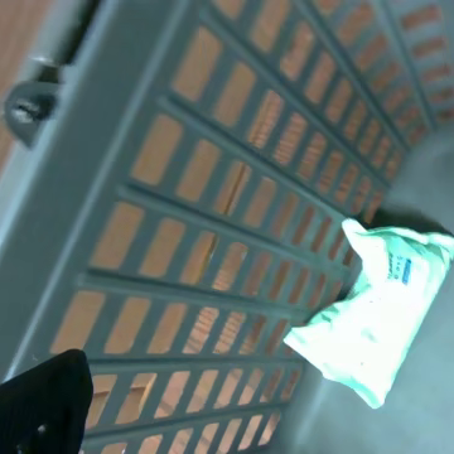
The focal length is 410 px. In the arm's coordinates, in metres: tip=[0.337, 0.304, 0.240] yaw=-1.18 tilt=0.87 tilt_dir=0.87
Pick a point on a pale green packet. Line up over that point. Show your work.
Pale green packet: pixel (353, 339)
Where the gripper would land: (433, 359)
Offset right in the image ≈ -0.044 m
Offset up in the image ≈ 0.013 m
Image right, in the arm's axes = (cos(yaw), sin(yaw)) = (cos(-1.18), sin(-1.18)) = (0.381, -0.925)
Image up, in the arm's axes = (-sin(yaw), cos(yaw)) = (0.925, 0.381)
Move = offset right × image right + offset up × image up = -0.044 × (0.381, -0.925) + 0.013 × (0.925, 0.381) = (-0.005, 0.046) m
Target = tip + move = (0.337, 0.304) + (-0.005, 0.046) = (0.332, 0.350) m
Length of the move = √((-0.005)² + 0.046²) = 0.046 m
Lined up already (within 0.02 m)? 0.046 ≥ 0.02, so no
